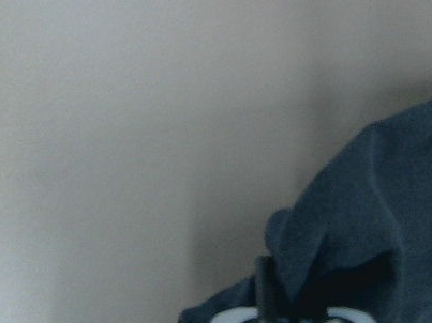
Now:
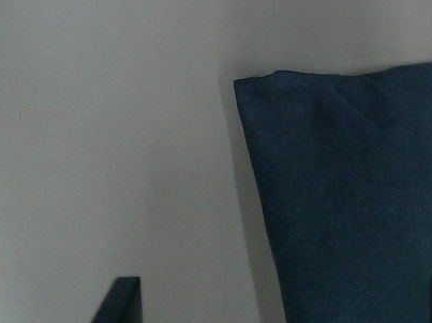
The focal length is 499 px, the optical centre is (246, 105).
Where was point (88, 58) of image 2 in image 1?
out of view
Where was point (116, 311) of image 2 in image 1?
on the gripper
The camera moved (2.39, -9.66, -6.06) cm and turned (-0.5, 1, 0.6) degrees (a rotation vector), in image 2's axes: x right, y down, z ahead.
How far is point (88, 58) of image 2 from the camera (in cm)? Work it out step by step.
In image 1: out of view, so can't triangulate
Estimated depth: about 26.2 cm
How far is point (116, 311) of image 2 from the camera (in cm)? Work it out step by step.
In image 1: it moves with the camera, so can't triangulate
Estimated depth: about 11.7 cm
